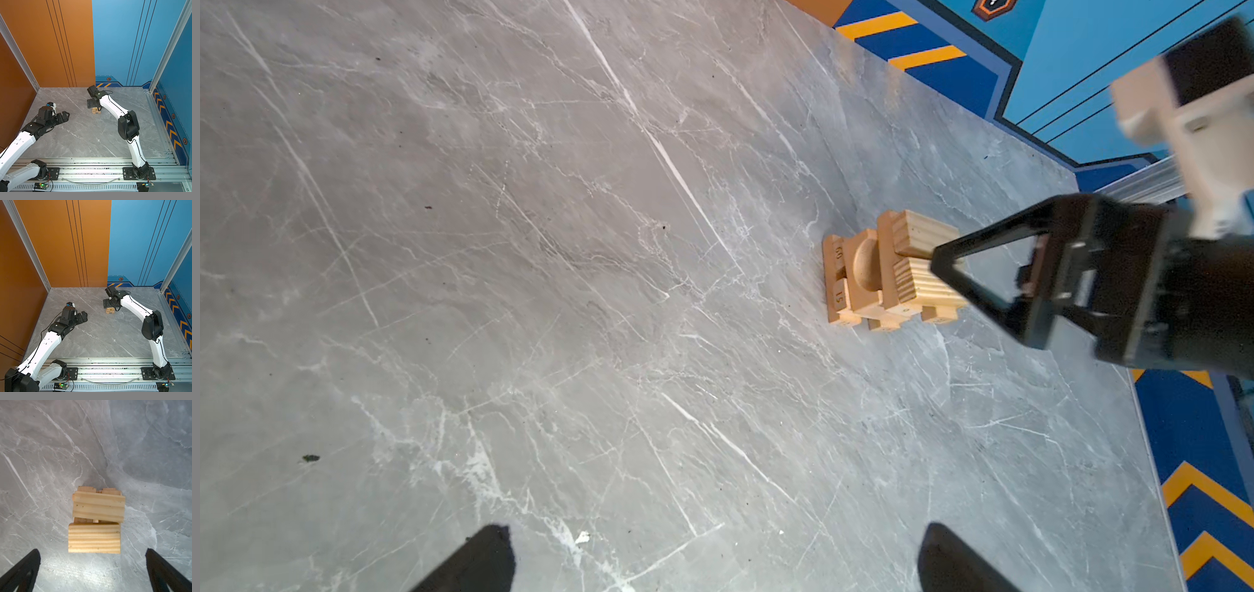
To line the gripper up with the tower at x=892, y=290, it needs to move 13.5 cm right.
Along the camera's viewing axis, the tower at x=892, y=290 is 31.6 cm out.
